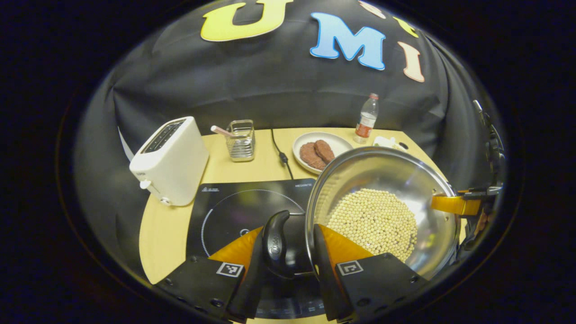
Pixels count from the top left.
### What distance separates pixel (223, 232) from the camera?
approx. 8.8 inches

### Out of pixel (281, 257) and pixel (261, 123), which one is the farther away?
pixel (261, 123)

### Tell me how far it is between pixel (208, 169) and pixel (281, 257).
approx. 16.3 inches

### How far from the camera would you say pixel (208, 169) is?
approx. 16.5 inches

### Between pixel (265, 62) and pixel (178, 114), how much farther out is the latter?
approx. 2.4 inches

